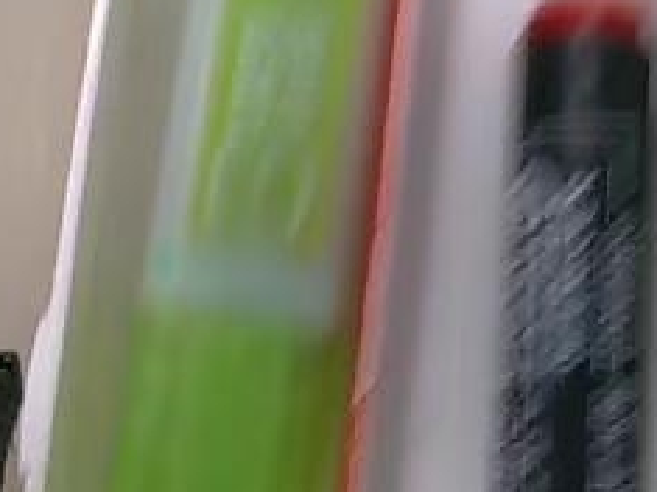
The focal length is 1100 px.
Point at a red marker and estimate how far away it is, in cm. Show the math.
Pixel: (580, 233)
Edges: (501, 464), (635, 470)
Size in the image = √((635 − 501)² + (470 − 464)²) = 134 px
Physical size ≈ 1.7 cm
Depth = focal length × physical size ÷ size in the image = 1100 × 1.7 ÷ 134 = 14.0 cm
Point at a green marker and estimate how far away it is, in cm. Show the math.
Pixel: (225, 476)
Edges: (170, 136), (369, 165)
Size in the image = √((369 − 170)² + (165 − 136)²) = 201 px
Physical size ≈ 2.7 cm
Depth = focal length × physical size ÷ size in the image = 1100 × 2.7 ÷ 201 = 14.8 cm
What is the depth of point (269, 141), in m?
0.144
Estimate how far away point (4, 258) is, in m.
0.152
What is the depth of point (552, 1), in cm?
14.8
